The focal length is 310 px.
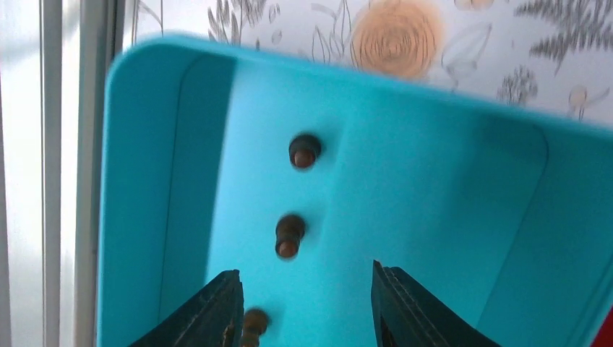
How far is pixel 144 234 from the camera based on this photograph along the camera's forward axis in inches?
5.77

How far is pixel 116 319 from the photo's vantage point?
0.444 ft

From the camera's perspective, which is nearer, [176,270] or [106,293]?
[106,293]

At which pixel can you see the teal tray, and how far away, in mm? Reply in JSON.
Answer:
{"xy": [433, 202], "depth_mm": 159}

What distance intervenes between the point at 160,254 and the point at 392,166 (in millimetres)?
132

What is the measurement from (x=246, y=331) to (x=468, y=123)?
15.9cm

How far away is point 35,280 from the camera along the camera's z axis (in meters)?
0.180

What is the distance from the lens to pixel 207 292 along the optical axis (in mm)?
76

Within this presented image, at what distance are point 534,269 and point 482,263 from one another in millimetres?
25

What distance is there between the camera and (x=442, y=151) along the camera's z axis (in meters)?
0.152

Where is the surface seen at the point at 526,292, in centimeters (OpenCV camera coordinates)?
(10.5, 5.6, 14.8)

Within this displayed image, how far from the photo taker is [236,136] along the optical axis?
155mm

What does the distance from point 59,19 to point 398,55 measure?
0.159 meters

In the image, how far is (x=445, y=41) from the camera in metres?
0.142

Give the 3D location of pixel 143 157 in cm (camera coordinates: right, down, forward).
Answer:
(-6.9, -0.8, 13.0)

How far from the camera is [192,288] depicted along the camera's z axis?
17.9 cm

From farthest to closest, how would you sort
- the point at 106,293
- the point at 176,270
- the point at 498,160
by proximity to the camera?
the point at 176,270
the point at 498,160
the point at 106,293
